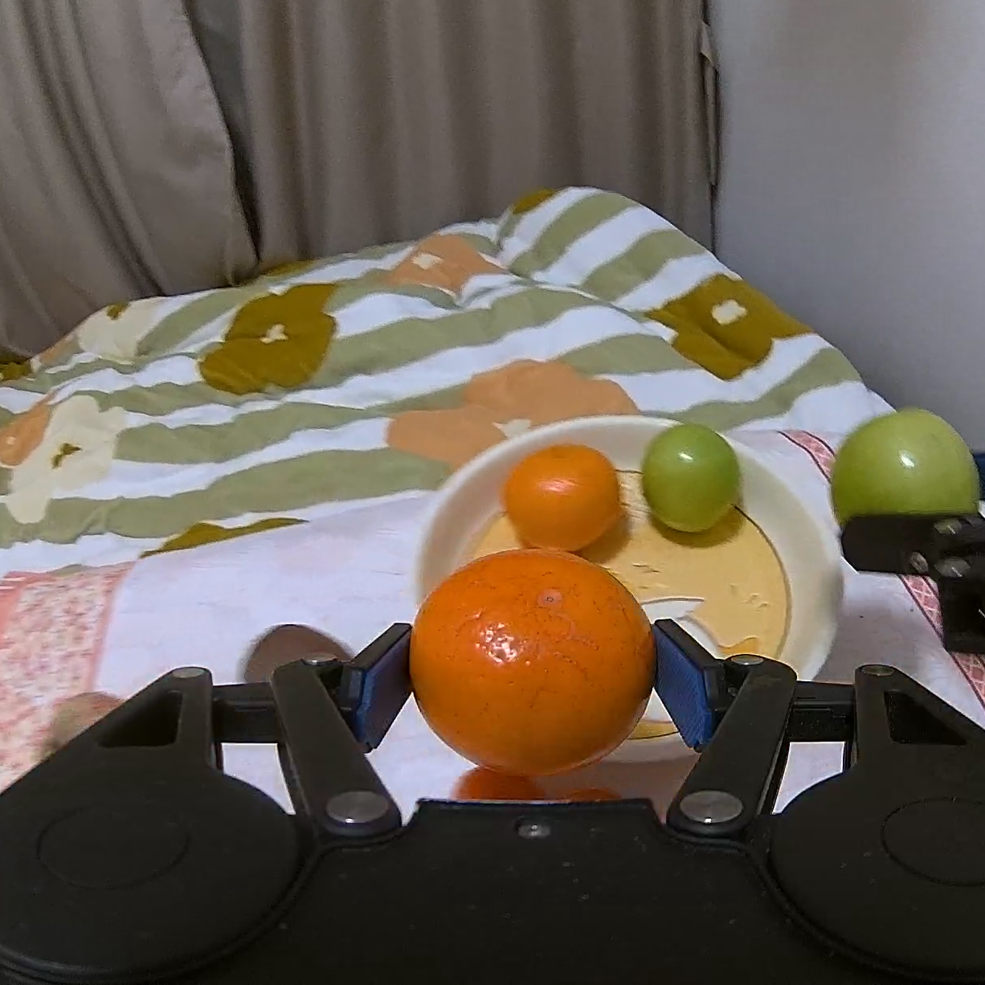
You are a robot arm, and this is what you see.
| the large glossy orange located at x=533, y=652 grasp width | 54 millimeters |
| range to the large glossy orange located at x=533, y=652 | 118 millimeters |
